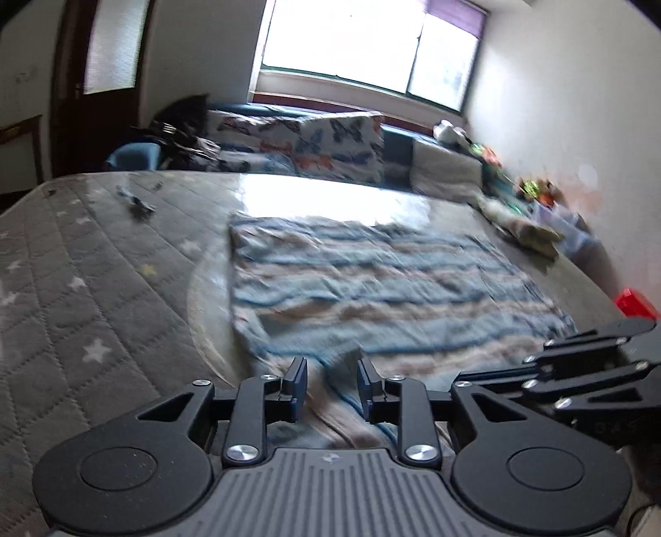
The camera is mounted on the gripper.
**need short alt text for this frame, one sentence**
A black gripper faces a striped cloth spread on a table, with a sofa and bright window behind.

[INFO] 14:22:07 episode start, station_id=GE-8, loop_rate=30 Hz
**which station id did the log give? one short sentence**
The station id is GE-8.

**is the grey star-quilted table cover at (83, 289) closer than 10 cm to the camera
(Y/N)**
N

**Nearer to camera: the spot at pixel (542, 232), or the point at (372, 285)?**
Of the spot at pixel (542, 232) and the point at (372, 285), the lower depth value goes to the point at (372, 285).

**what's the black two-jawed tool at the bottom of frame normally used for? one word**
Gripping

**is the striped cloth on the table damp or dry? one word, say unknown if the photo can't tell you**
Unknown

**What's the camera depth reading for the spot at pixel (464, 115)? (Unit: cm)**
As far as I can tell, the spot at pixel (464, 115) is 264 cm from the camera.

